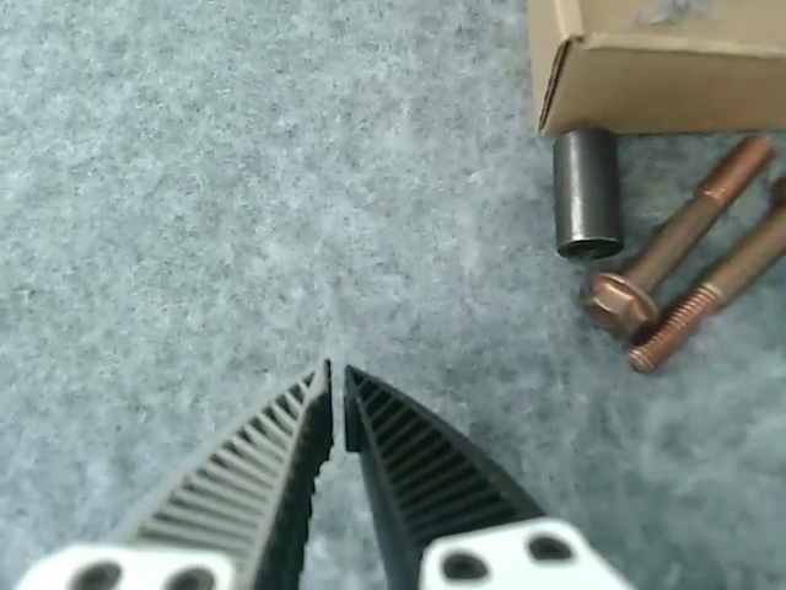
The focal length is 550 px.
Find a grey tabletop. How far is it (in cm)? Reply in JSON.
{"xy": [186, 186], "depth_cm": 18.0}
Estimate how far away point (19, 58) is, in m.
0.203
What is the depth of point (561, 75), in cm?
14.5
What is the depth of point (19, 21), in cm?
20.8
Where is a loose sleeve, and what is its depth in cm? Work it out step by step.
Location: (587, 191)
Edge pixels: (584, 129), (590, 258)
Size in pixels = √((590 − 584)² + (258 − 129)²) = 129 px
True size ≈ 3.6 cm
Depth = focal length × true size ÷ size in pixels = 550 × 3.6 ÷ 129 = 15.3 cm
